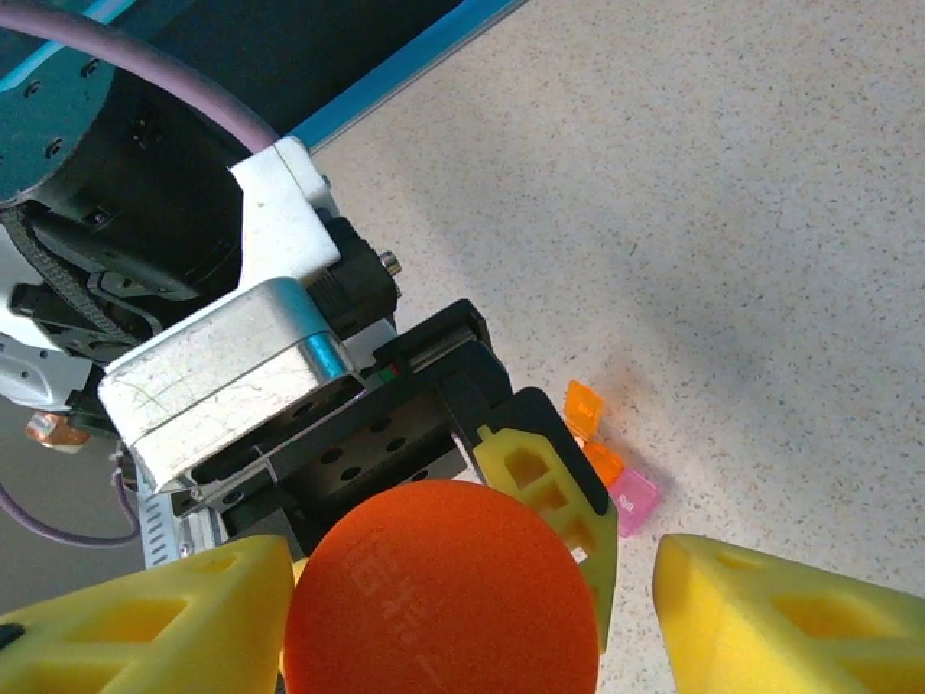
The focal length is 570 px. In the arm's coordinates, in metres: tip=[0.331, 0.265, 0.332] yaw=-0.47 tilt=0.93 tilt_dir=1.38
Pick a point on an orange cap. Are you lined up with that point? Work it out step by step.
Orange cap: pixel (441, 586)
Where the gripper would land, going straight down: (473, 563)
Gap right in the picture ~ 0.000 m
Gap up in the picture ~ -0.004 m
Picture right, in the arm's axes = (cos(yaw), sin(yaw)) = (cos(-0.47), sin(-0.47)) = (0.892, -0.453)
Picture up, in the arm's axes = (-sin(yaw), cos(yaw)) = (0.453, 0.892)
Move = gap right * picture right + gap up * picture up = 0.000 * (0.892, -0.453) + (-0.004) * (0.453, 0.892) = (-0.002, -0.004) m
Goal = tip + move = (0.331, 0.265) + (-0.002, -0.004) = (0.329, 0.261) m
Length of the move = sqrt((-0.002)**2 + (-0.004)**2) = 0.004 m
Lined up (within 0.02 m)? 0.004 < 0.02, so yes
